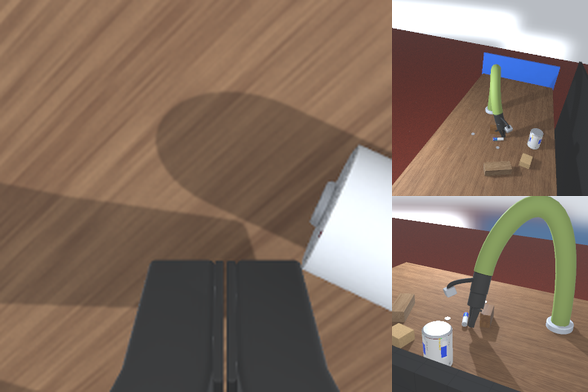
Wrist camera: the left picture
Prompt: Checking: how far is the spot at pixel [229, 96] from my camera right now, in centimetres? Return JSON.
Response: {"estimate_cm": 12.0}

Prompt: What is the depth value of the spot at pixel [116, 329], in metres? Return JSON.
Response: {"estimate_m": 0.138}

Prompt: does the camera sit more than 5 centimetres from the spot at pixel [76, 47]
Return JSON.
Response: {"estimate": true}

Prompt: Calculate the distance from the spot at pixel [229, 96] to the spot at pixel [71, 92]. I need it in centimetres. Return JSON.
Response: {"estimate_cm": 2.4}

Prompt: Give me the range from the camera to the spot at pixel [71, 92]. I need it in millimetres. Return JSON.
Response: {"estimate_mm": 126}

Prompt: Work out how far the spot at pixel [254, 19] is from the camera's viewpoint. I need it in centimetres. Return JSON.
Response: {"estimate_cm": 11.6}

